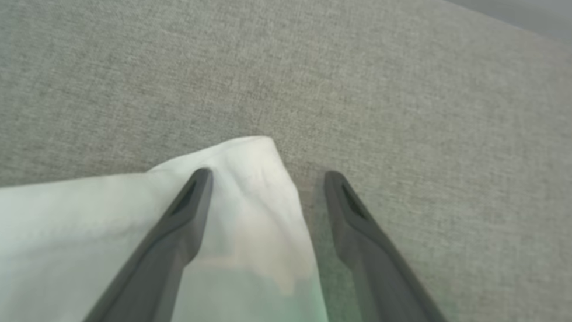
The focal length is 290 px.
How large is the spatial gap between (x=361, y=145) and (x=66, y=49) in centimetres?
13.3

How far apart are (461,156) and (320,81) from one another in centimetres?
7.7

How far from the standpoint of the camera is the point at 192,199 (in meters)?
0.087

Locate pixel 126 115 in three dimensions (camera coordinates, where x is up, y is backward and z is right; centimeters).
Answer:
(1.8, -11.0, -6.4)

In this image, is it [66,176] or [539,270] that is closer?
[66,176]

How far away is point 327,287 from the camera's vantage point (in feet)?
0.365

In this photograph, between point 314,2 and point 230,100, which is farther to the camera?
point 314,2

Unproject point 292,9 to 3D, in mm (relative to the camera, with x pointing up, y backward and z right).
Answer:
(76, -142, 3)

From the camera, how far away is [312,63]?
0.135m

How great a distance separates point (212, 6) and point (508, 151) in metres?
0.165

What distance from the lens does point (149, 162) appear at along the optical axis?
10.8 cm

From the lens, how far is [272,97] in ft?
0.413

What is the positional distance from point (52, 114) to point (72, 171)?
2.5 centimetres

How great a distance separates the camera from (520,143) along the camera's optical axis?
0.495 ft

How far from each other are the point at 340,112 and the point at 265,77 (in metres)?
0.038

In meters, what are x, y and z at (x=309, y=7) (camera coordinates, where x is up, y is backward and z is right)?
(0.078, -0.144, 0.012)

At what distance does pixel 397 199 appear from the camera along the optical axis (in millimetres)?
128

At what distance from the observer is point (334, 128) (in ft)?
0.423

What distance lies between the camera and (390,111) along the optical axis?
0.138 meters
